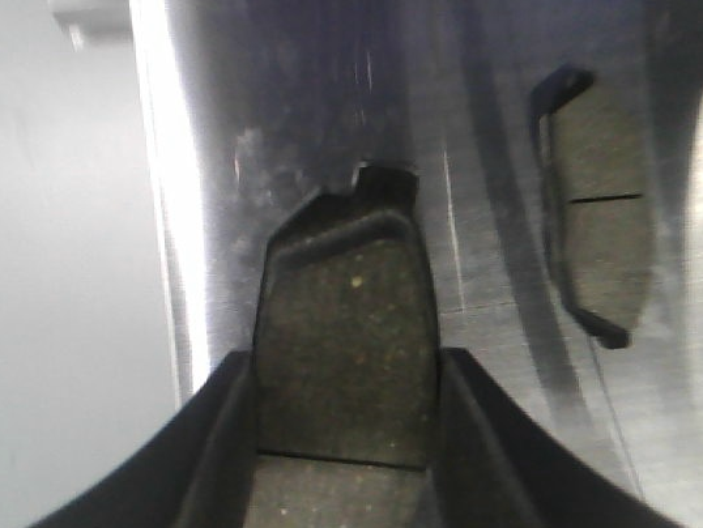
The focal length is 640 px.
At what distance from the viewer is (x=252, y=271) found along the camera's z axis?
278mm

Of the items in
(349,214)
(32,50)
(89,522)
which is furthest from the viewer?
(32,50)

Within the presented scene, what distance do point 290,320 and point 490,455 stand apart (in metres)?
0.046

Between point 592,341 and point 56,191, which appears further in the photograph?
point 56,191

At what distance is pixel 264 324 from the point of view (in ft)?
0.388

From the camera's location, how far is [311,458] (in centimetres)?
11.9

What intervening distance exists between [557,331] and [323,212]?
184 millimetres

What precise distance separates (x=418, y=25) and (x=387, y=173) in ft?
0.312

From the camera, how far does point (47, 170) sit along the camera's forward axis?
0.928 meters

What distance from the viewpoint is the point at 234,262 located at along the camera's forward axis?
281 mm

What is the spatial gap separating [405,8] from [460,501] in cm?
23.9

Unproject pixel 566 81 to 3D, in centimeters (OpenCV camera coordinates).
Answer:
(9.6, -8.1, 28.5)

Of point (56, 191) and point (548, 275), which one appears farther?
point (56, 191)

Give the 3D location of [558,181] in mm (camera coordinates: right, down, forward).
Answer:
(91, -37, 282)

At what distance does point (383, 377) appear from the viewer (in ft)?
0.384

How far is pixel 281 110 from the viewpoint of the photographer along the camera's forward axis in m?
0.286

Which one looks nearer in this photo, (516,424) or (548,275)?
(516,424)

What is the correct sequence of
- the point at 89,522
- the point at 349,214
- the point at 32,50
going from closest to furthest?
1. the point at 89,522
2. the point at 349,214
3. the point at 32,50

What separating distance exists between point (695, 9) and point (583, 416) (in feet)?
0.611

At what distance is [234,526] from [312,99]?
21.5cm

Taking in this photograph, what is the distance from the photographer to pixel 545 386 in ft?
0.904

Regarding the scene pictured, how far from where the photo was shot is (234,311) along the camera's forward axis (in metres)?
0.280

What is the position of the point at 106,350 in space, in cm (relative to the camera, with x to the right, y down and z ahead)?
(-36.2, 12.8, 95.7)
